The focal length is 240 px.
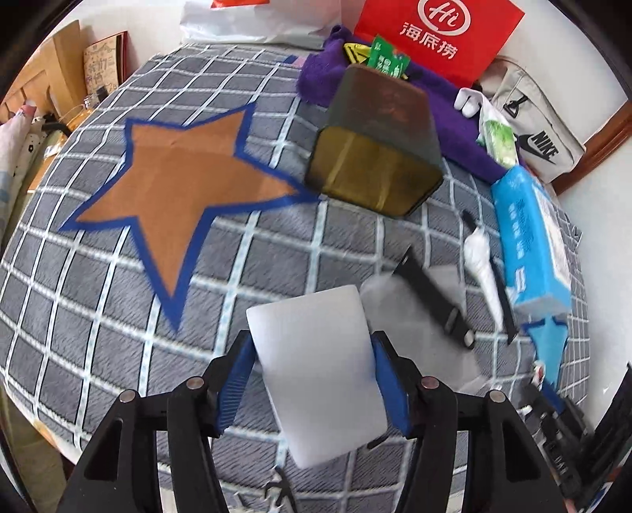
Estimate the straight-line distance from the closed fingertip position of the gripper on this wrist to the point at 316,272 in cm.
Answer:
4.0

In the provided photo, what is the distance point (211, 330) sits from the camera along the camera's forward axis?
122 millimetres

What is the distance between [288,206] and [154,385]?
14.1 cm

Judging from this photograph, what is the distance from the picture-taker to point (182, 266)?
12.8cm

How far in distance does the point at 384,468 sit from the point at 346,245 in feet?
0.505

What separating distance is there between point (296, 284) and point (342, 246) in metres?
0.041

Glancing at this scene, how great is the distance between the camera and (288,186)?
0.161 metres

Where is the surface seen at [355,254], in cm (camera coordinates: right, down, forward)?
(2.8, -1.3, 15.7)

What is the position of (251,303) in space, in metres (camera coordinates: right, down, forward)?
(-0.033, 0.016, 0.131)

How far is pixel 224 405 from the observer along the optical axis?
6.6 cm

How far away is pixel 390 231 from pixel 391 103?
0.095 m

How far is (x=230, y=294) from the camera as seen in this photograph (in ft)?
0.426

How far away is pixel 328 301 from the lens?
0.340 ft

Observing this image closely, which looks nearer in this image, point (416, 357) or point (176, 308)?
point (176, 308)

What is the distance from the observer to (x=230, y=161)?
15.7 centimetres

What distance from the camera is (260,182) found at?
0.516 feet

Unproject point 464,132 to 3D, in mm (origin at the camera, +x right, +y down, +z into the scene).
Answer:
(224, -208, 260)

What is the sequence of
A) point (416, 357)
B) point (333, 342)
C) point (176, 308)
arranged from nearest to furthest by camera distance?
point (333, 342) < point (176, 308) < point (416, 357)

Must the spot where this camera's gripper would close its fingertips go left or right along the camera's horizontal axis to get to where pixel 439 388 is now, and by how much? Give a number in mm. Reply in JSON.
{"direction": "right", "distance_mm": 42}

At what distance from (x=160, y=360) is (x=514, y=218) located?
329 mm

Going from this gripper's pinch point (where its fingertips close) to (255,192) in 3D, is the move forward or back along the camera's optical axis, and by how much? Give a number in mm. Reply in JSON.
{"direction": "forward", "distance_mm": 24}

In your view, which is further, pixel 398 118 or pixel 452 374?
pixel 452 374

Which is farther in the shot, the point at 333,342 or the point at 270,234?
the point at 270,234

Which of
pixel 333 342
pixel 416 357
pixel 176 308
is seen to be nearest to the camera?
pixel 333 342

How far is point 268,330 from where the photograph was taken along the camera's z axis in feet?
0.317

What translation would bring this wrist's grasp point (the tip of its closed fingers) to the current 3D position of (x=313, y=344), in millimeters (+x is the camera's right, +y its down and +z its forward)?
(0, -7, -36)
